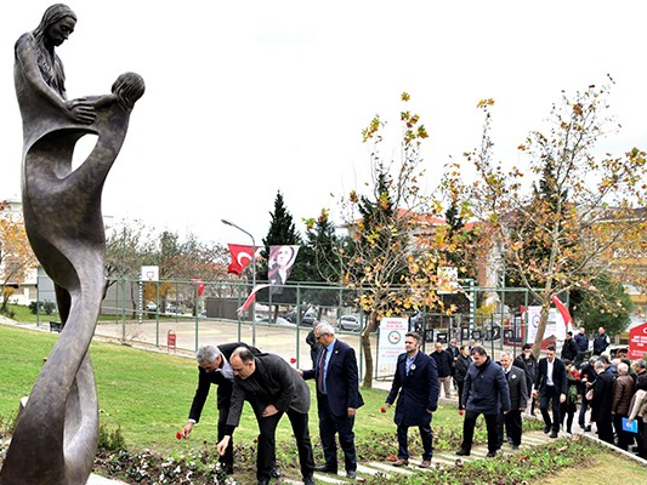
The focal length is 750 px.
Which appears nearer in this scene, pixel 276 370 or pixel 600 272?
pixel 276 370

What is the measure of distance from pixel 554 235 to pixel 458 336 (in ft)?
24.7

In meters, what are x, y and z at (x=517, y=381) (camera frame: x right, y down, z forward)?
(3.13, 2.24, 12.17)

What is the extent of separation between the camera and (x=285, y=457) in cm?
899

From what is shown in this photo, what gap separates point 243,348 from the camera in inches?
290

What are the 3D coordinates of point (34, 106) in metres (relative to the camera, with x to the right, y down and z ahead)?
(-2.40, -1.13, 6.09)

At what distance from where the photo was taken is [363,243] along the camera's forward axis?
22455mm

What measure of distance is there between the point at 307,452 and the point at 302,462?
11 cm

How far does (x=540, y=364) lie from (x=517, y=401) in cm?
262

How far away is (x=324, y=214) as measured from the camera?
18240mm

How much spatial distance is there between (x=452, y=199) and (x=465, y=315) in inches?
183

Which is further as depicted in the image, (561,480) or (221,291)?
(221,291)

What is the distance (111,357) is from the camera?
68.9ft

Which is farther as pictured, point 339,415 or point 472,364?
point 472,364

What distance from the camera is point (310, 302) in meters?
22.6

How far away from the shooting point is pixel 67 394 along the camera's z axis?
16.9 ft

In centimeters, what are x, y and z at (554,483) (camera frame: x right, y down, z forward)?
(288, 302, 948)

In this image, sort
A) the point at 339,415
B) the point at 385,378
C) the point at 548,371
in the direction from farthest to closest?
the point at 385,378
the point at 548,371
the point at 339,415

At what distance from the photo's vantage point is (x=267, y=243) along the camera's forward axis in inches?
1928

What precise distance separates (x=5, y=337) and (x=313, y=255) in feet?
84.5

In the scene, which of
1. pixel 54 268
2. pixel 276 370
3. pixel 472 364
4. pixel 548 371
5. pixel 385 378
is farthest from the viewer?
pixel 385 378

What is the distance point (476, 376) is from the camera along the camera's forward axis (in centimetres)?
1072

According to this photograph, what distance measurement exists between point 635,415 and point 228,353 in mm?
7953
